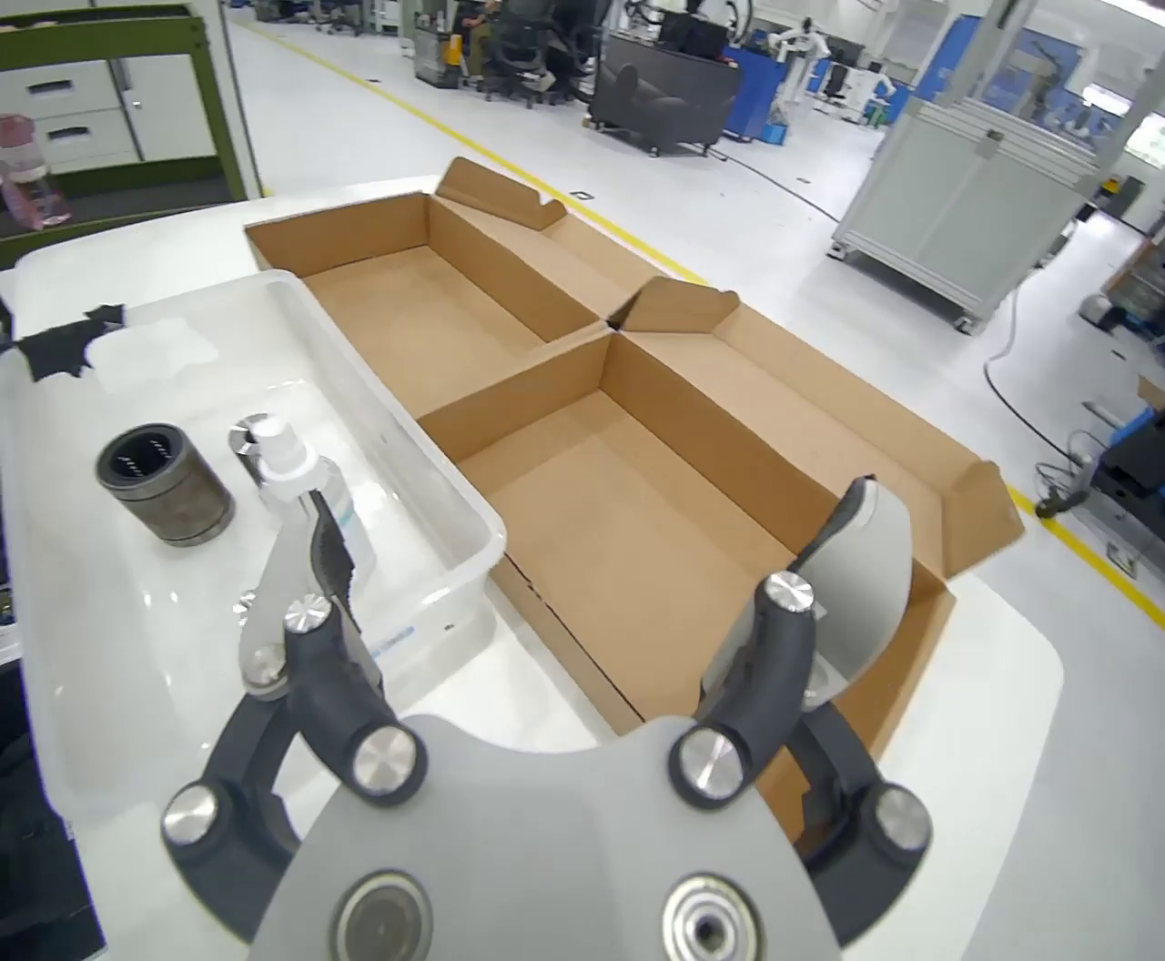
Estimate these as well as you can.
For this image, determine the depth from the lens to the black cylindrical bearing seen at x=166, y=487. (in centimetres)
24.6 cm
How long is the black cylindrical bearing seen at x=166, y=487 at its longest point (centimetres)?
8.4 cm
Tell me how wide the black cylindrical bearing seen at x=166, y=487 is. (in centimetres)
5.2 cm
